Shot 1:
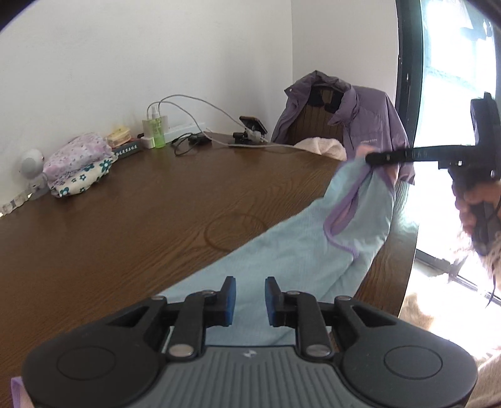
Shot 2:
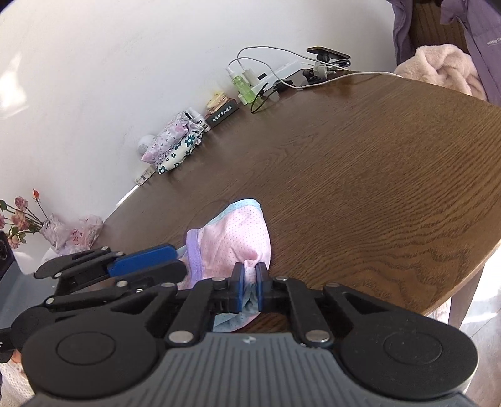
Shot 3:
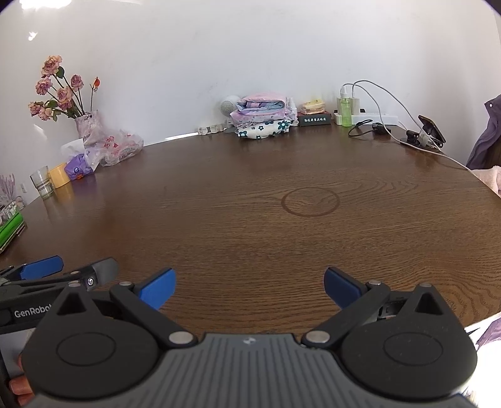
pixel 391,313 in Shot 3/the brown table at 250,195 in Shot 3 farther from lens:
brown table at 250,195 in Shot 3
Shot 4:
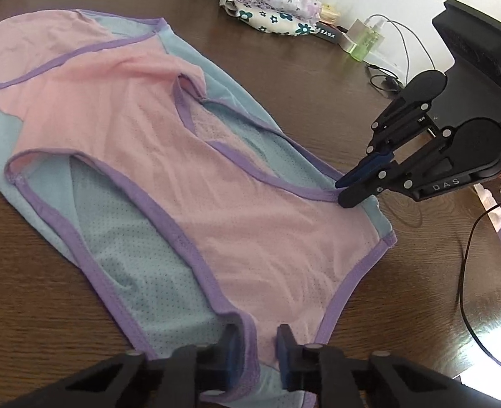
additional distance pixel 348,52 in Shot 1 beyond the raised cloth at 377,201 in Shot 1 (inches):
24.4
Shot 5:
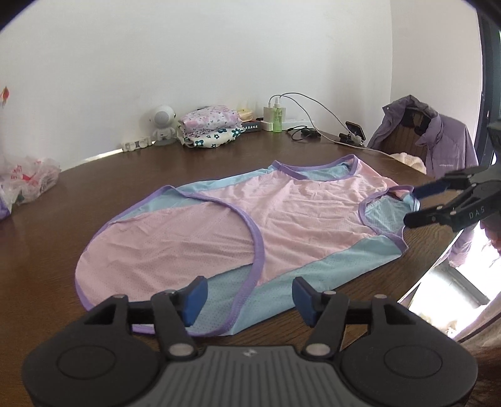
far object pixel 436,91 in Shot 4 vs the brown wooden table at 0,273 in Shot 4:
pixel 436,91 in Shot 4
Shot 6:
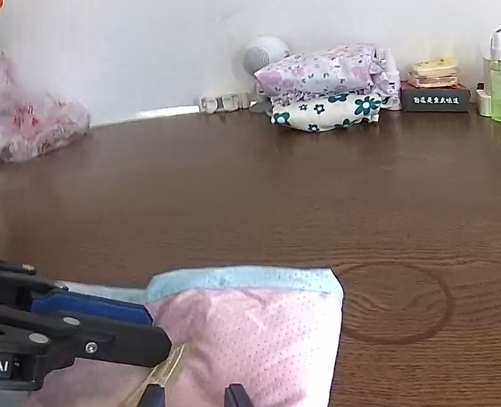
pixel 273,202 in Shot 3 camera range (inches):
12.5
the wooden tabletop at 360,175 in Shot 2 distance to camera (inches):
7.2
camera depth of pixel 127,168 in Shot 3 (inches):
25.9
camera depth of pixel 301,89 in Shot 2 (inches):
17.5
